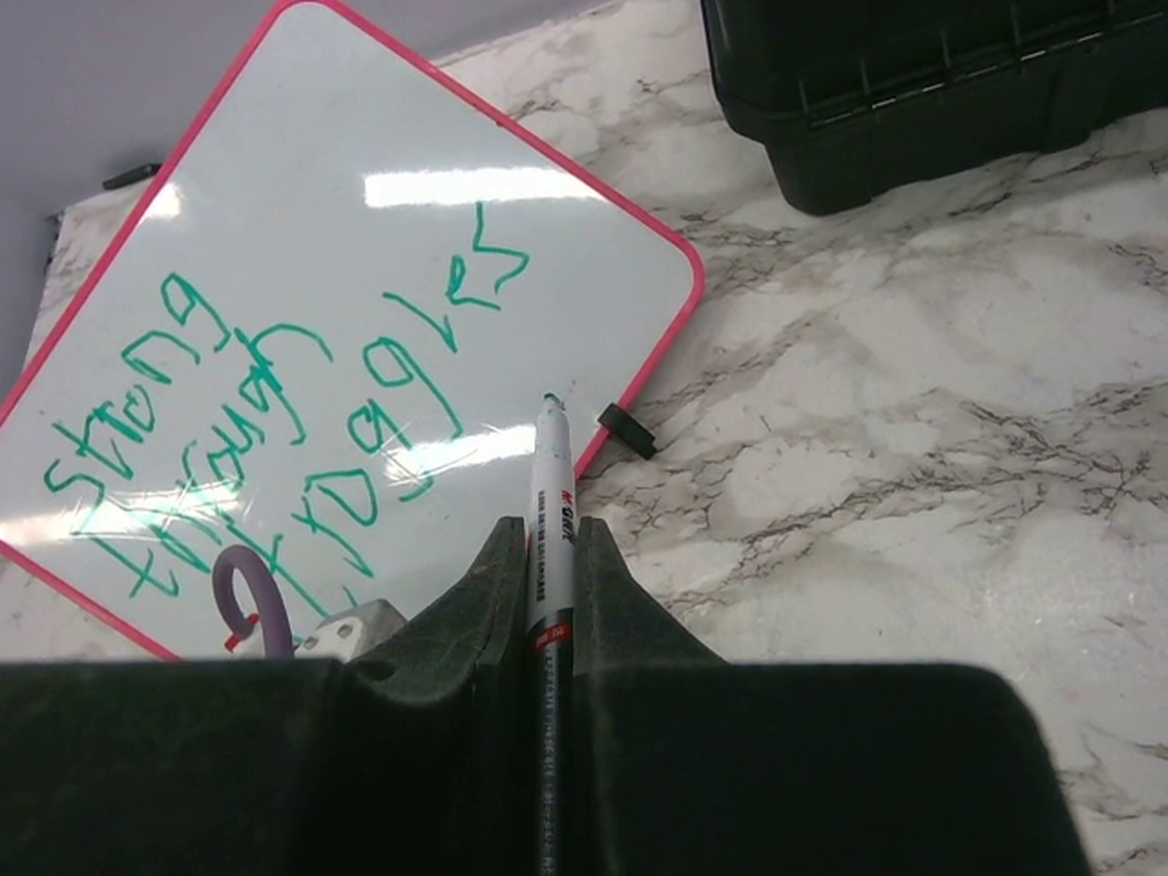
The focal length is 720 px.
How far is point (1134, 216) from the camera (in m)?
0.345
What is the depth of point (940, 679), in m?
0.037
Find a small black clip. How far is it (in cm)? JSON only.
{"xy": [617, 420], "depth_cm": 38.4}
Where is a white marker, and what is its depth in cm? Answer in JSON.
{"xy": [553, 482], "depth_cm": 15.4}
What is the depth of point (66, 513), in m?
0.385
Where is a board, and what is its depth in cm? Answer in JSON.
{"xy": [305, 356], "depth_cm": 38.7}
